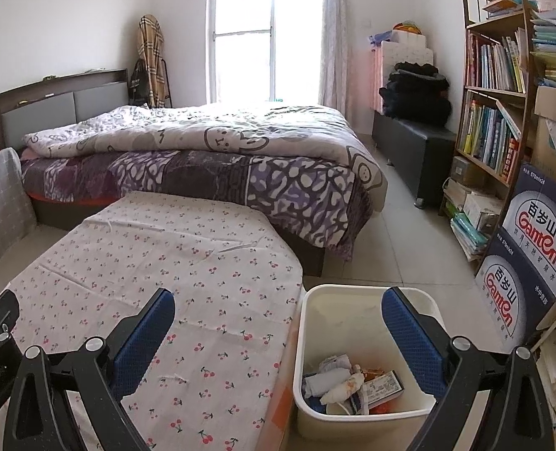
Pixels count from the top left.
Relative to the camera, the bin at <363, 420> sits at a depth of 8 inches.
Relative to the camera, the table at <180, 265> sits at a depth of 17 inches.
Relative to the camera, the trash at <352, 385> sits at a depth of 16 inches.
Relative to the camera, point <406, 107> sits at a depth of 57 inches.
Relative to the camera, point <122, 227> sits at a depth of 21 inches.
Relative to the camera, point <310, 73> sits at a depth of 89 inches.
